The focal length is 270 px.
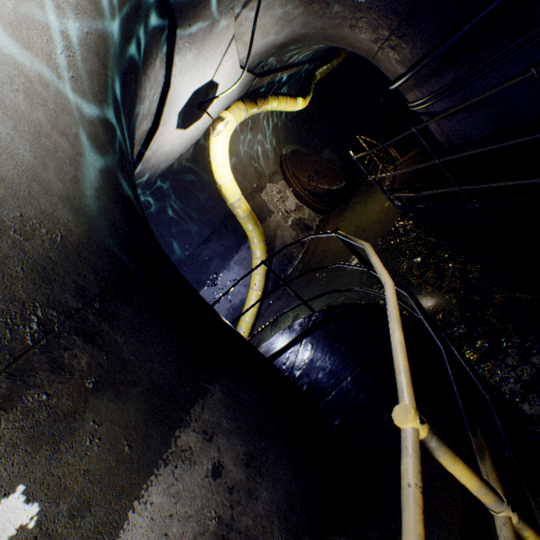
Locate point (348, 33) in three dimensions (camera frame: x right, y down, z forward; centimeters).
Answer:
(125, -378, 431)

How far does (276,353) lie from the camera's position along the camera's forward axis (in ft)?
14.8

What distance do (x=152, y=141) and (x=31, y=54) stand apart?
9.90 ft

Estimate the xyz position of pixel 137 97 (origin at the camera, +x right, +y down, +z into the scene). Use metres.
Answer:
(-1.40, -1.81, 2.84)

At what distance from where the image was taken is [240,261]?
800cm

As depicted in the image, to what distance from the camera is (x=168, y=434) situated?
159 centimetres

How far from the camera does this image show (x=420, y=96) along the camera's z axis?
462 centimetres

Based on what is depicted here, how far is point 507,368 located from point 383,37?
473 cm

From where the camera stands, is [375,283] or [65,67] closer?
[65,67]

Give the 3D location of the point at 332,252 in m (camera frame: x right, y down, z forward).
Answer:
(1.93, -0.54, 8.42)

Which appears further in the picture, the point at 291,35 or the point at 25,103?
the point at 291,35

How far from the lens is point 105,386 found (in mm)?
1469

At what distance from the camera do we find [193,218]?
7.27 metres

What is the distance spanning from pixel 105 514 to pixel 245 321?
6.35 metres

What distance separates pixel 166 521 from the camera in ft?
4.64

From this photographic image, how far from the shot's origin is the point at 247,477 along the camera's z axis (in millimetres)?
1780

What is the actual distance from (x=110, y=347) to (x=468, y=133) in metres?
5.64

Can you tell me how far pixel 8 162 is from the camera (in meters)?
1.33

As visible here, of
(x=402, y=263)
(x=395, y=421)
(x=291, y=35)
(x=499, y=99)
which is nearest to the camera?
(x=395, y=421)

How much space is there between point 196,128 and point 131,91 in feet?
9.47

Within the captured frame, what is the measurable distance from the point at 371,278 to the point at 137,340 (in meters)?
5.25

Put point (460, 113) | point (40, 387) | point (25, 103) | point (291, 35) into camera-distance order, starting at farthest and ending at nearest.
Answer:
point (291, 35), point (460, 113), point (25, 103), point (40, 387)

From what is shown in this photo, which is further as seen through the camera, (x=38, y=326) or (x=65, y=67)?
(x=65, y=67)
